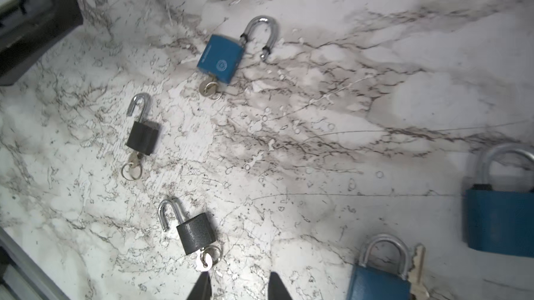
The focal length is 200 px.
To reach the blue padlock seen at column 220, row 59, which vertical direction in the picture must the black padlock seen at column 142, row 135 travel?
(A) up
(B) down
A
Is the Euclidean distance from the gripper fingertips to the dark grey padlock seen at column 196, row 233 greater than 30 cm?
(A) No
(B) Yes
A
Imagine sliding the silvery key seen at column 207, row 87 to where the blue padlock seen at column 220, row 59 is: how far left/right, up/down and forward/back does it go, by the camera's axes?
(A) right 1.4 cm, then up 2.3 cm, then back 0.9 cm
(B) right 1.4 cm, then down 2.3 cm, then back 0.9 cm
A
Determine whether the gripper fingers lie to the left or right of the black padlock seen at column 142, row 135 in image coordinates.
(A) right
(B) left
A
